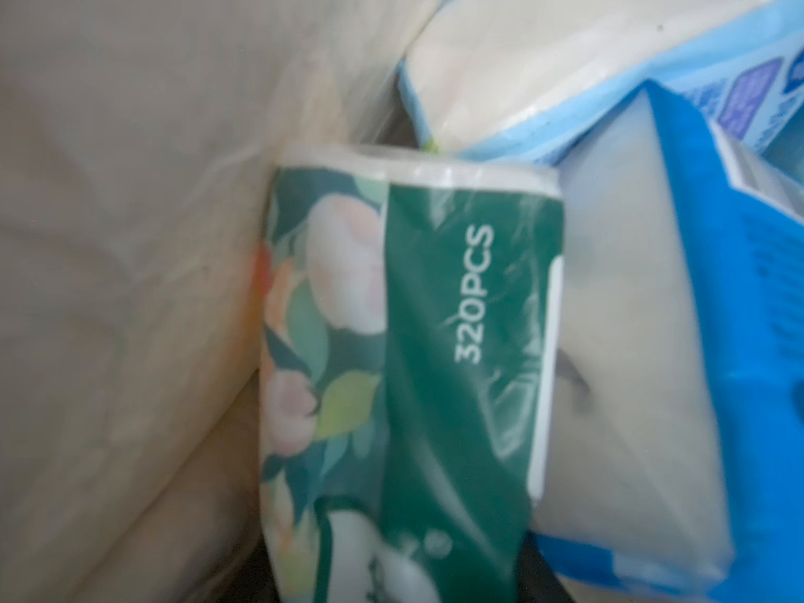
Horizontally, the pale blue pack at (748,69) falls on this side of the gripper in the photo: right
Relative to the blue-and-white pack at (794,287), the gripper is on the left.
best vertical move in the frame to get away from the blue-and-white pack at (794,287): down
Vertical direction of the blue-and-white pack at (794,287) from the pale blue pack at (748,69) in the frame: down
